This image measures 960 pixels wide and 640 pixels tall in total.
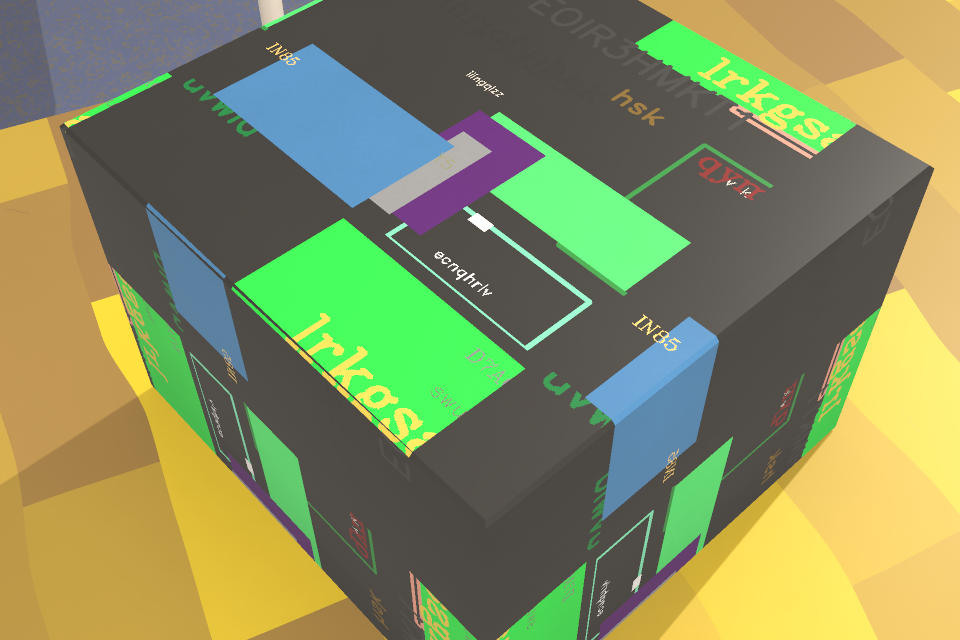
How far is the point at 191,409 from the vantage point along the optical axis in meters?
0.275

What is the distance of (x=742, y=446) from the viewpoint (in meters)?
0.238

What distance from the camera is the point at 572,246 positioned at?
207mm

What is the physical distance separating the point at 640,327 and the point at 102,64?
154.0 centimetres

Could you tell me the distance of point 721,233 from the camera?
20.9cm

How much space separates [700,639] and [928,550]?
58 millimetres

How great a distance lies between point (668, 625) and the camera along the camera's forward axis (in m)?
0.251

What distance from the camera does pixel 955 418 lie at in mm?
287

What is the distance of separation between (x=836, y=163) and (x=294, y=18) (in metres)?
0.119

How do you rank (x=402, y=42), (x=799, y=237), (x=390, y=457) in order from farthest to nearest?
(x=402, y=42) → (x=799, y=237) → (x=390, y=457)

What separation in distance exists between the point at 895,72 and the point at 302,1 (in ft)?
4.658

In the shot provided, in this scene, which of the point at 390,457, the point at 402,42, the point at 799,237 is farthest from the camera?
the point at 402,42

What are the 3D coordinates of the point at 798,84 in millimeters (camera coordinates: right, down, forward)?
(103, -76, 374)

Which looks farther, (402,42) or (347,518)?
(402,42)

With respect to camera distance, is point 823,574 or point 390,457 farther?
point 823,574

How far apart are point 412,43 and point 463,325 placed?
80 millimetres

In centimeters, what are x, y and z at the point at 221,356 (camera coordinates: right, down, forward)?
(-5.1, 0.7, 23.0)

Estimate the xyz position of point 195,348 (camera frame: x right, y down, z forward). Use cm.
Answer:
(-5.9, 0.6, 24.2)

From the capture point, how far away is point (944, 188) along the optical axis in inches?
13.45

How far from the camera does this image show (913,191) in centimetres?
22.0

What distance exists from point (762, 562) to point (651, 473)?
0.224ft

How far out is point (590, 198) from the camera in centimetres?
21.5
